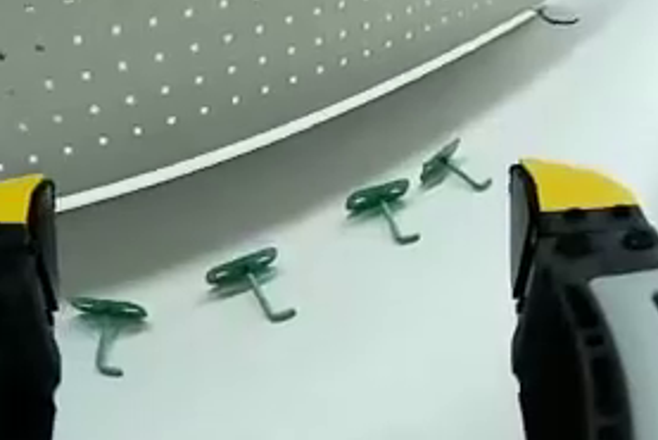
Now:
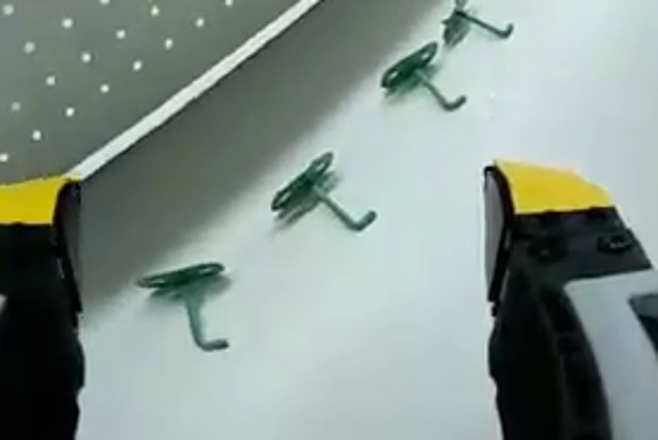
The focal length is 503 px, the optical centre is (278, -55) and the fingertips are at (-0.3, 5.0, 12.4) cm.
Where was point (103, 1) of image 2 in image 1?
[121, 67]
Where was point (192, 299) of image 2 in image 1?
[109, 331]
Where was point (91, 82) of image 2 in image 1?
[93, 131]
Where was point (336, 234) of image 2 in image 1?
[255, 318]
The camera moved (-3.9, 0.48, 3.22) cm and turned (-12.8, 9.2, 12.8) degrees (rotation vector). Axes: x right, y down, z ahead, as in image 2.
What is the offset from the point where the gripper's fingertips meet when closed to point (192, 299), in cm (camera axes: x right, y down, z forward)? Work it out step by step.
Match in image 1: (109, 331)
Lens distortion: too large to triangulate
Depth ≈ 20.0 cm
Right of the camera ≈ -4.2 cm
Down from the camera ≈ 17.4 cm
From the fingertips = (right, down, depth) − fingertips = (-4.2, 17.4, 20.0) − (-0.3, 5.0, 12.4) = (-3.9, 12.4, 7.6) cm
Is that point where the fingertips would close? no
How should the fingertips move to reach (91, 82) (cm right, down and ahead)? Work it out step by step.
Match in image 1: (93, 131)
Lens distortion: significant, but it mostly cancels in the depth
Corrected for the turn = (93, 131) rotated by (12.8, -9.2, -12.8) degrees = (46, 64)
Parallax in x = 46 − 91 = -45 px
Pixels from centre = 46 − 278 = -232 px
Depth = (focal length × move right − pixels from centre × move ahead) ÷ parallax = (503 × (-3.9) − (-232) × 3.22) ÷ (-45) = (-1961.7 − (-747.04)) ÷ (-45) = -1214.66 ÷ (-45) = 27.0 cm
Right of the camera ≈ -10.8 cm
Down from the camera ≈ 7.9 cm
From the fingertips = (right, down, depth) − fingertips = (-10.8, 7.9, 27.0) − (-0.3, 5.0, 12.4) = (-10.5, 2.9, 14.6) cm
Is that point where the fingertips would close? no
